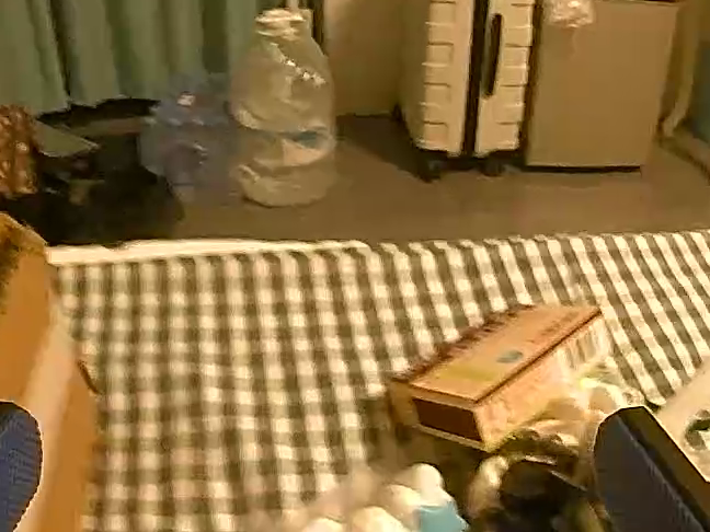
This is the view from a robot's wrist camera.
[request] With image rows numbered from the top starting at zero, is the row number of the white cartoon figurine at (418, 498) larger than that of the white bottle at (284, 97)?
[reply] Yes
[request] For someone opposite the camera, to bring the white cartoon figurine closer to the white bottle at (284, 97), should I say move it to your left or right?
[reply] Right
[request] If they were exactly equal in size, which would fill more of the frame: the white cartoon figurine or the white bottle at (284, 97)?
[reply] The white cartoon figurine
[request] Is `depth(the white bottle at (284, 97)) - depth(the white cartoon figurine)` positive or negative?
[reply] Positive
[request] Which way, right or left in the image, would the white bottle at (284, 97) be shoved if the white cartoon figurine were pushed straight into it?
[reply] Left
